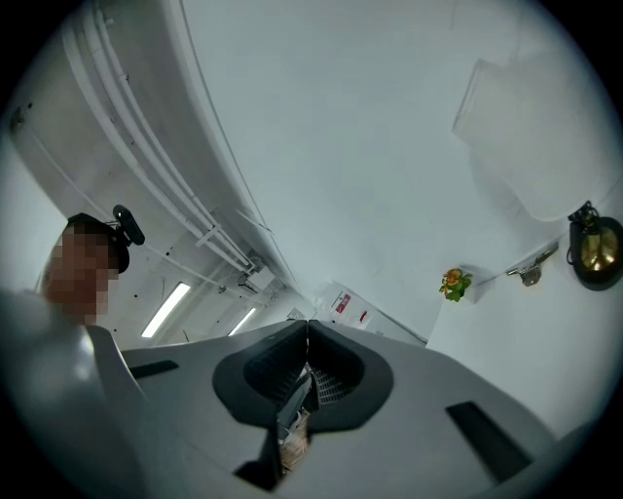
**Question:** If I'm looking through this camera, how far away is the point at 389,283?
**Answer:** 72.9 cm

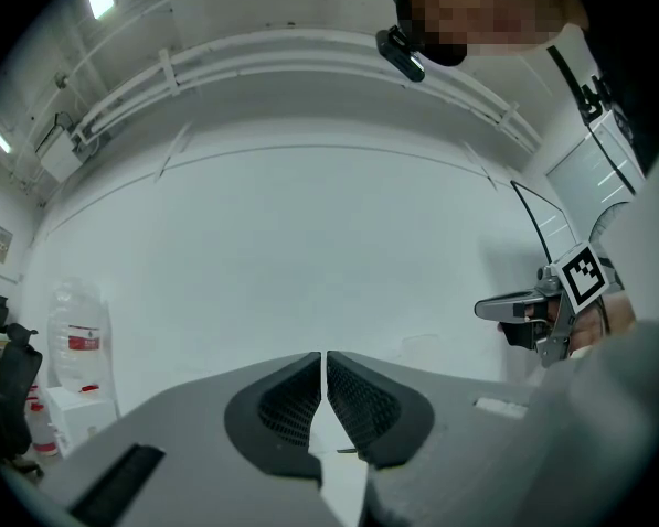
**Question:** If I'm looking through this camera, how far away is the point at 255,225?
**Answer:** 64.0 cm

